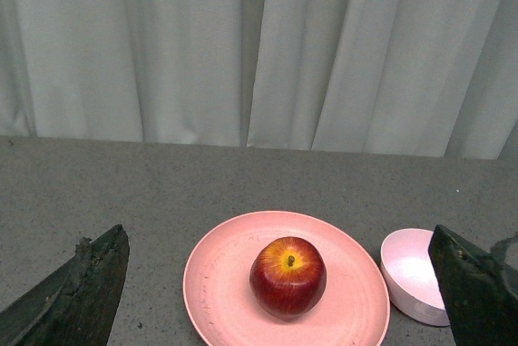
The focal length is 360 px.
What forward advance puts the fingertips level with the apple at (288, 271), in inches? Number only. 7
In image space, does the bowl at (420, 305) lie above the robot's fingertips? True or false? False.
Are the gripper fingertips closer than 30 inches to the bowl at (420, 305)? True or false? True.
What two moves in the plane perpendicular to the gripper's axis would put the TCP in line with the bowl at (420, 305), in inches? 7 right, 10 down
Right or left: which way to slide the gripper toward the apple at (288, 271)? right
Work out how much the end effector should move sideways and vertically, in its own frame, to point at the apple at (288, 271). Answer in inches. 1 right, 8 down
